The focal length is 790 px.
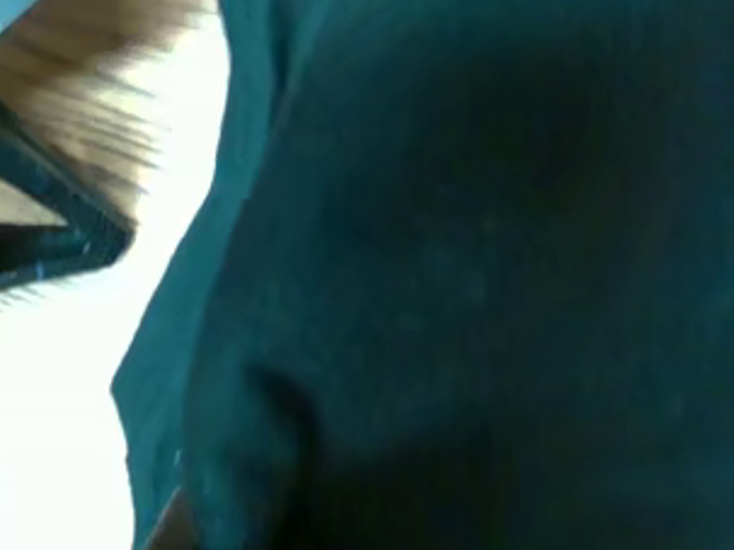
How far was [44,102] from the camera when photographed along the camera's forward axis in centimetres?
25.3

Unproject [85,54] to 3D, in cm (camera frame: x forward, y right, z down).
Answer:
(24.8, -9.3, -7.3)

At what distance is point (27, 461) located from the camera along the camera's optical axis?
0.28 meters

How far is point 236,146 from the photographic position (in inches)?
9.59

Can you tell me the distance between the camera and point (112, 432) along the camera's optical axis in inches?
10.55

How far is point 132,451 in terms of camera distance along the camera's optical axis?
10.51 inches

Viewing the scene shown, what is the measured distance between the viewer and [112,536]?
274 mm

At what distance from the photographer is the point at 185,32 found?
9.56 inches

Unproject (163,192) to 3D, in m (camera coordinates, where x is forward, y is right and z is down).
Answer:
(0.252, -0.067, -0.027)

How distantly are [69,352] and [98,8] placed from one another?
4.66 inches

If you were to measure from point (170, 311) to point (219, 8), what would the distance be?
0.327ft

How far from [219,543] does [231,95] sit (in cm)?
18.8

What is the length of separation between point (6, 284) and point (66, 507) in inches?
3.88

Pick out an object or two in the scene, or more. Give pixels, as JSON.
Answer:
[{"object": "black cloth", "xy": [638, 202]}]

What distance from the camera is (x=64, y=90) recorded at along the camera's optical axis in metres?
0.25
